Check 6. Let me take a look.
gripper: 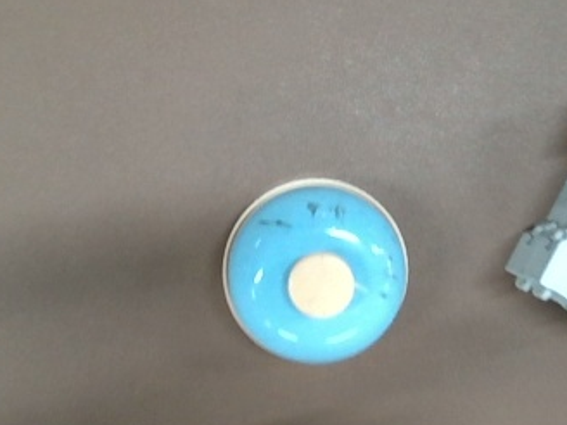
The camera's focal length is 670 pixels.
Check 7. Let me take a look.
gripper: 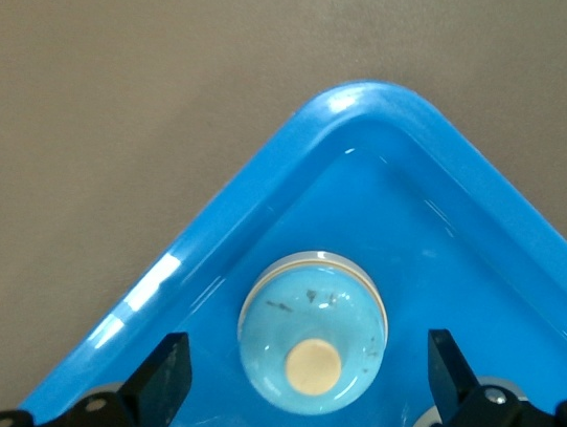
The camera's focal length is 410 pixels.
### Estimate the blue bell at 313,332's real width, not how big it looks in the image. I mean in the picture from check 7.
roughly 58 millimetres

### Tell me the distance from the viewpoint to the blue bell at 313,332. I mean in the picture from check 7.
About 149 millimetres.

